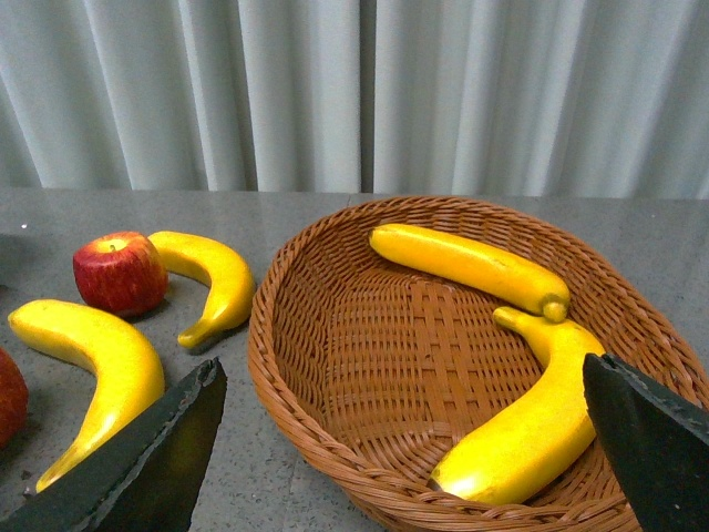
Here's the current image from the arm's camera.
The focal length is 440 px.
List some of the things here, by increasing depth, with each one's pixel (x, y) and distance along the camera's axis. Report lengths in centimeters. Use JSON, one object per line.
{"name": "yellow banana", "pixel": [531, 441], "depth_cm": 21.8}
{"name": "red apple", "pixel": [13, 389], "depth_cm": 26.7}
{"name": "yellow banana", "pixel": [127, 370], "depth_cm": 27.7}
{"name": "brown wicker basket", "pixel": [372, 367], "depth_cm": 31.6}
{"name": "yellow banana", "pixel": [514, 278], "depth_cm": 35.6}
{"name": "red apple", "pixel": [122, 274], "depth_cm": 35.6}
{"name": "yellow banana", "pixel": [212, 263], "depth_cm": 40.1}

